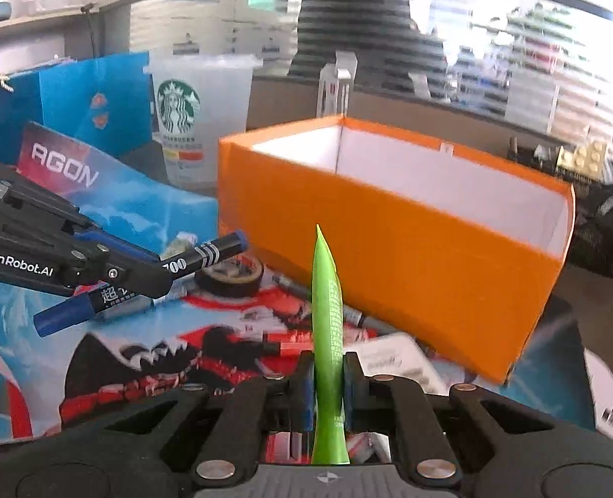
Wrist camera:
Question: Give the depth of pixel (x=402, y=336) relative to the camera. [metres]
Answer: 0.241

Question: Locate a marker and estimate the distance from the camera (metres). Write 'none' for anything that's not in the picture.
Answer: (x=203, y=255), 0.219 m

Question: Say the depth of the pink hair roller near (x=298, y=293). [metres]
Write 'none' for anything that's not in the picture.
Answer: none

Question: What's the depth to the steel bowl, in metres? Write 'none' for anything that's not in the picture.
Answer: none

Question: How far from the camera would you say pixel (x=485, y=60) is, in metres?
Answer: 0.445

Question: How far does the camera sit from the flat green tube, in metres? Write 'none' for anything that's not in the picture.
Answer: 0.129

